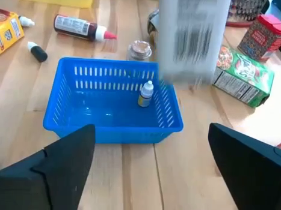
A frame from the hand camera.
how much further forward from the gripper tips to the blurred jar at pixel (195, 35)
A. 5 cm
B. 3 cm
C. 10 cm
A
Before grasping the blurred jar at pixel (195, 35), what lateral and vertical alignment move is needed?
A. right: 3 cm / down: 5 cm
B. left: 3 cm / up: 5 cm
C. right: 3 cm / up: 5 cm
D. left: 3 cm / down: 5 cm
C
